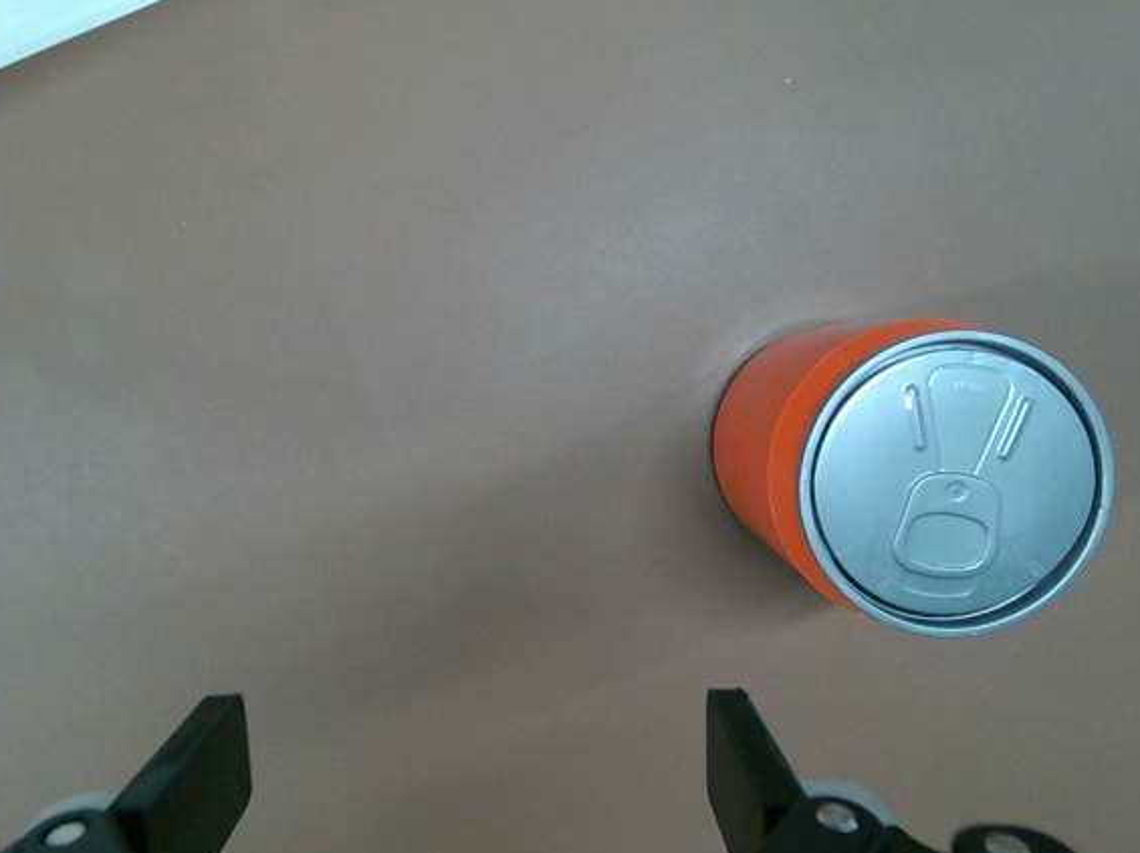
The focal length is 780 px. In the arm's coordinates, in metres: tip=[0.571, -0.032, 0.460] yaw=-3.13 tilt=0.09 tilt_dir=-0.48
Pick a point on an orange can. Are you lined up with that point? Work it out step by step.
Orange can: at (908, 476)
Where the gripper would land: (555, 449)
Error right in the picture ≈ 0.195 m
Error up in the picture ≈ 0.007 m, after correcting for the viewing angle (in raw pixels, the point is below the landing spot)
Picture right, in the arm's axes = (cos(yaw), sin(yaw)) = (cos(-3.13), sin(-3.13)) = (-1.000, -0.012)
Picture up, in the arm's axes = (-sin(yaw), cos(yaw)) = (0.012, -1.000)
Move = error right × picture right + error up × picture up = 0.195 × (-1.000, -0.012) + 0.007 × (0.012, -1.000) = (-0.195, -0.009) m
Goal = tip + move = (0.571, -0.032) + (-0.195, -0.009) = (0.376, -0.041) m
Distance to move = √((-0.195)² + (-0.009)²) = 0.195 m
Lined up (within 0.02 m)? 0.195 ≥ 0.02, so no
